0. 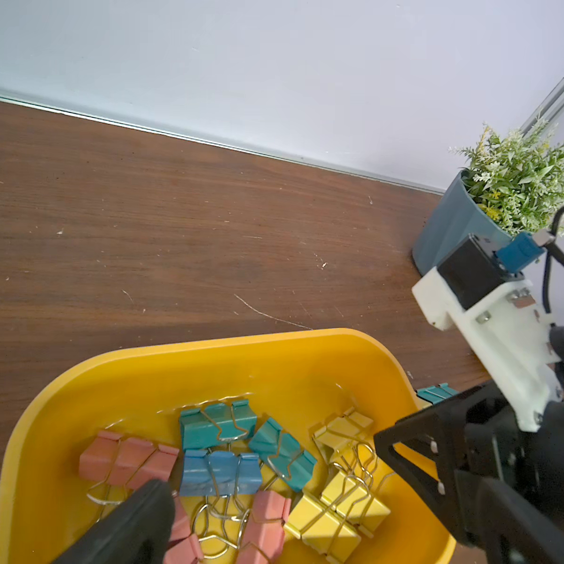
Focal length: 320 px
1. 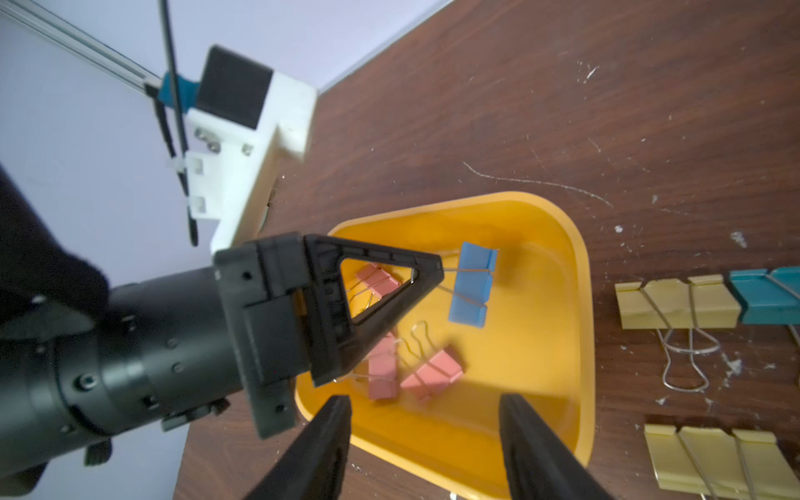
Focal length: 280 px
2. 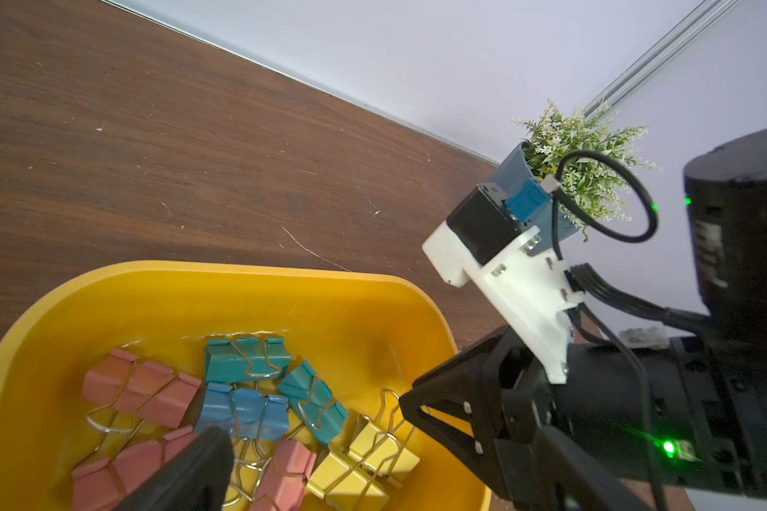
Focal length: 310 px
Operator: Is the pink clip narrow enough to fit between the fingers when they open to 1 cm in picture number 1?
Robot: No.
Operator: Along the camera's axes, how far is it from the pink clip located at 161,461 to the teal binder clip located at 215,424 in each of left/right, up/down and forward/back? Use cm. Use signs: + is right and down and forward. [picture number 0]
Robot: [+3, -1, +2]
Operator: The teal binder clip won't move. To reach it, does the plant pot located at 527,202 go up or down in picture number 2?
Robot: down
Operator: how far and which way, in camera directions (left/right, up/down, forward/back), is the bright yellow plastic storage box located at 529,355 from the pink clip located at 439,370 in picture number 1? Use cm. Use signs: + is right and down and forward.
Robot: [+6, -2, -2]
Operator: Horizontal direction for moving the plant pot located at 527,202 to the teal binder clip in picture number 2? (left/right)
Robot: left
